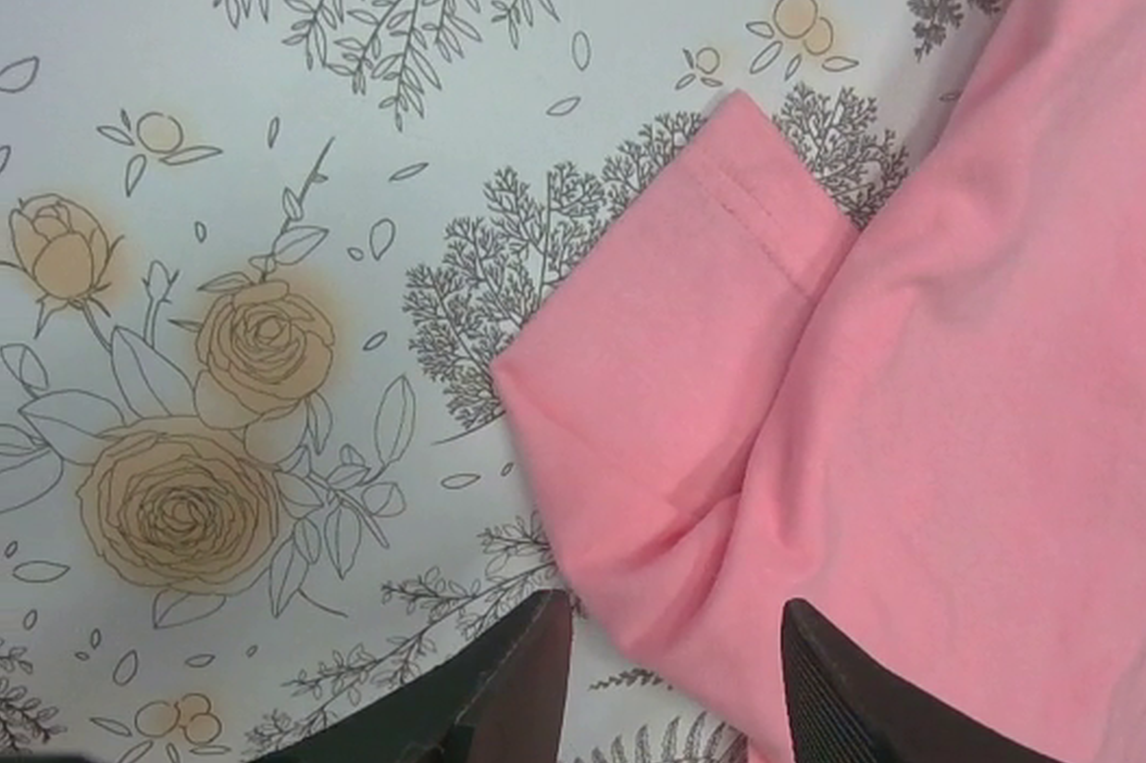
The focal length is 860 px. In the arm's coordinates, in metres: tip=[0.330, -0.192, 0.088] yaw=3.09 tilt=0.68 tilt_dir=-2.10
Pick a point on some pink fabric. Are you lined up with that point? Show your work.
Pink fabric: at (1044, 431)
Spot straight below the gripper: (577, 512)
Gap right in the image: about 0.134 m
Gap up in the image: about 0.014 m
Image right, in the arm's axes = (cos(yaw), sin(yaw)) = (cos(3.09), sin(3.09)) = (-0.999, 0.052)
Image up, in the arm's axes = (-sin(yaw), cos(yaw)) = (-0.052, -0.999)
Move = gap right * image right + gap up * image up = 0.134 * (-0.999, 0.052) + 0.014 * (-0.052, -0.999) = (-0.135, -0.007) m
Goal = tip + move = (0.330, -0.192) + (-0.135, -0.007) = (0.195, -0.199) m
Distance to move = sqrt((-0.135)^2 + (-0.007)^2) = 0.135 m
Lined up (within 0.02 m)? 0.135 >= 0.02, so no
